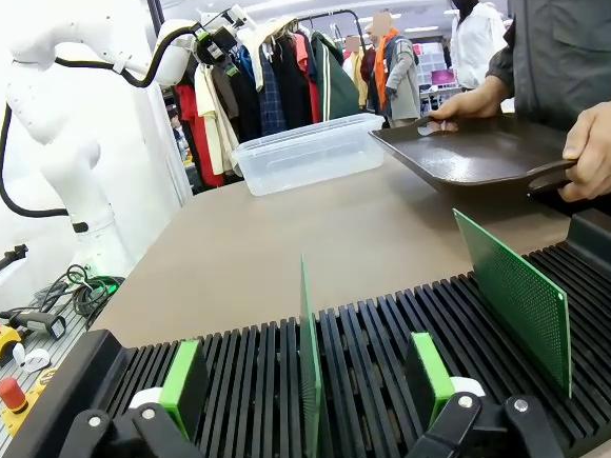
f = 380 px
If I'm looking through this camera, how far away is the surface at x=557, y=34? 41.5 cm
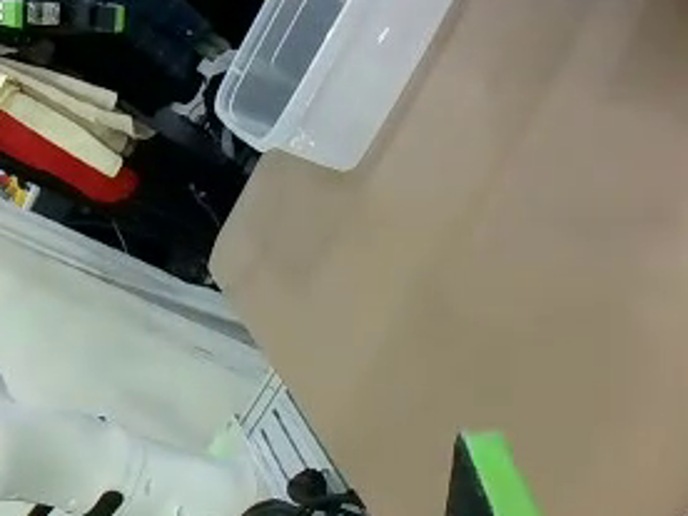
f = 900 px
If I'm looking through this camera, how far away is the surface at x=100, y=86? 199.0 cm
